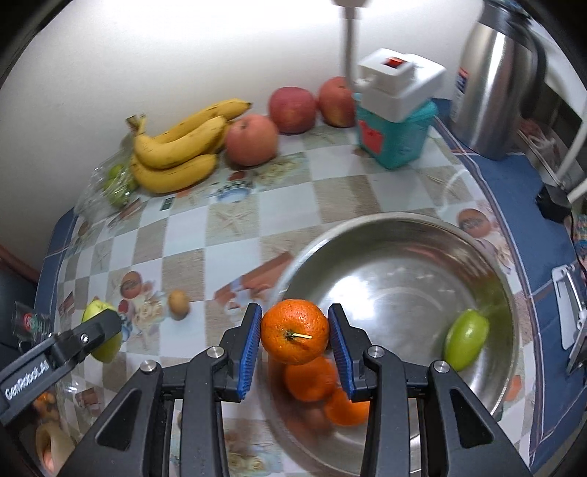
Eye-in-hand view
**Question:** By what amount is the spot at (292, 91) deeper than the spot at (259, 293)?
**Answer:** About 5.2 cm further away.

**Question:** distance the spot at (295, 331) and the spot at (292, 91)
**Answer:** About 31.6 cm apart.

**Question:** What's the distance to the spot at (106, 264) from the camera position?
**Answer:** The depth is 27.9 cm.

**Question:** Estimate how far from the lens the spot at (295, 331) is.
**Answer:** 10.5 cm or so.

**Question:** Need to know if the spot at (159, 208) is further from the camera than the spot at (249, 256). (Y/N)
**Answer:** Y

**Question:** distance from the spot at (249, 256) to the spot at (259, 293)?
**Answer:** It's about 4.2 cm.

